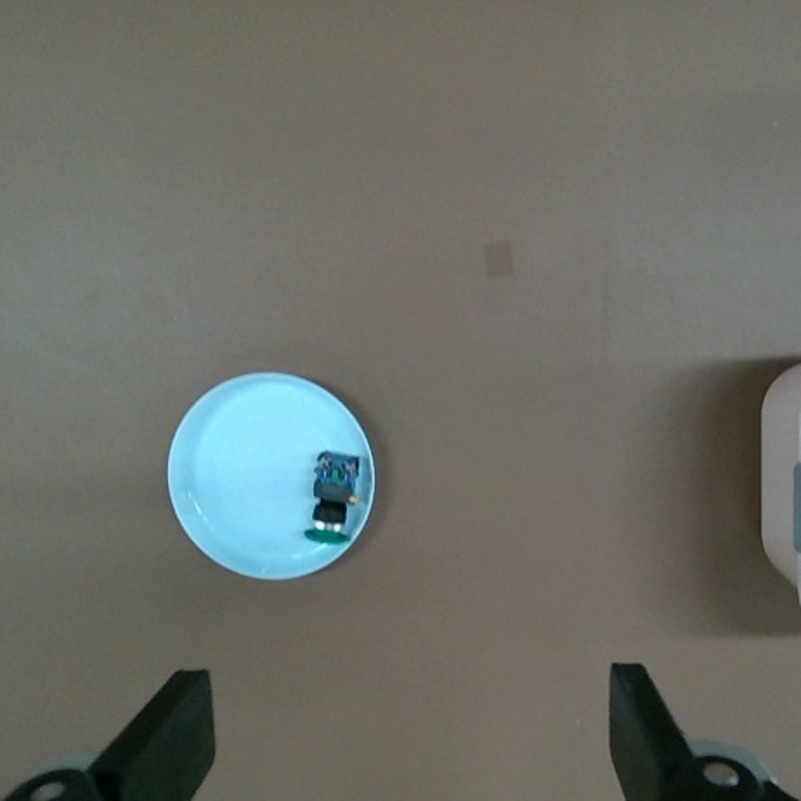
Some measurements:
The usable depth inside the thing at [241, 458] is 15 mm.
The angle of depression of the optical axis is 83 deg.
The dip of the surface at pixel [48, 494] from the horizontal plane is 0 deg.
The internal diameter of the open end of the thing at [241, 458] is 174 mm.
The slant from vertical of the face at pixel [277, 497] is 89 deg.
